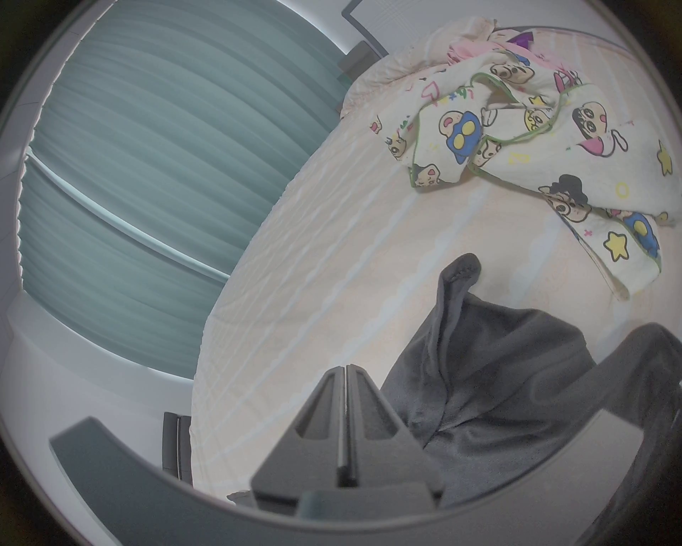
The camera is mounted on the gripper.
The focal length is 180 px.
> depth from camera for the surface at (495, 298)
Roughly is fine.
~109 mm
> Compute the norm of the vector from the surface at (228, 219) to the surface at (413, 140). Roughly is fine.
~1278 mm
> Give me the range from the camera to the surface at (237, 311). Roughly is fine.
~548 mm
> Find the distance between the surface at (413, 140) and the camera. Roughly is fine.
~169 mm
> Guess how far the surface at (237, 364) is from the lens. Roughly is fine.
~387 mm
> From the camera's point of view, is the surface at (462, 166) or the surface at (228, 219) farther away?
the surface at (228, 219)
> Estimate the distance that separates the surface at (237, 311) and the surface at (182, 283). Roughly is fine.
~1070 mm
> What distance is there between the surface at (237, 364) and the surface at (462, 166)? Roughly is fine.
~549 mm
